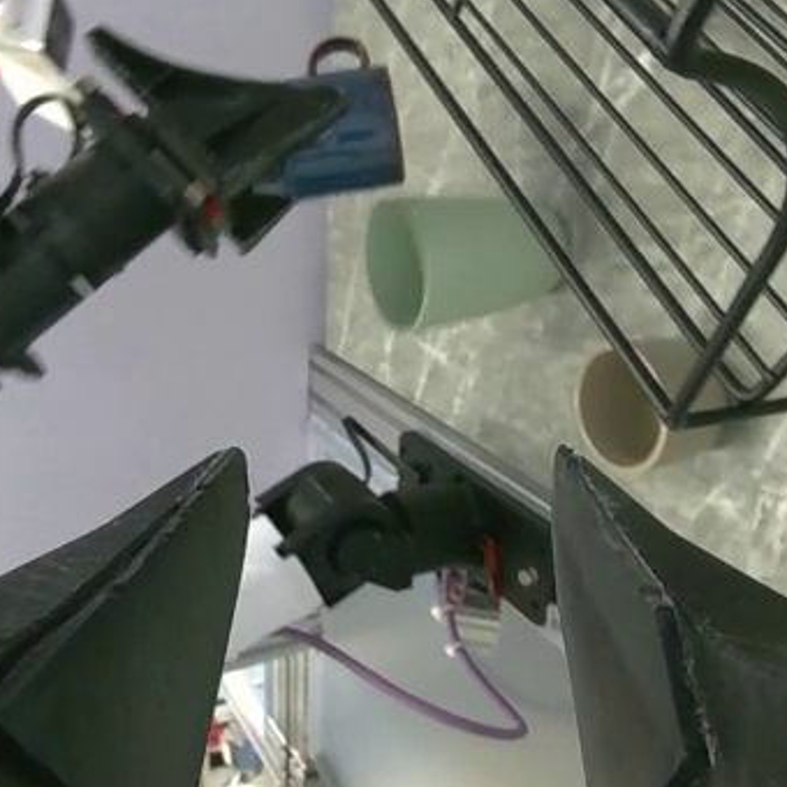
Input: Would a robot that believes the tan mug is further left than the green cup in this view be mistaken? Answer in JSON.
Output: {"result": "yes"}
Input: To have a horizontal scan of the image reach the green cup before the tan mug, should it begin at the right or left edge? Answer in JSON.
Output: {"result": "left"}
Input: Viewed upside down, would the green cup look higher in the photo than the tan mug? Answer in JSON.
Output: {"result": "no"}
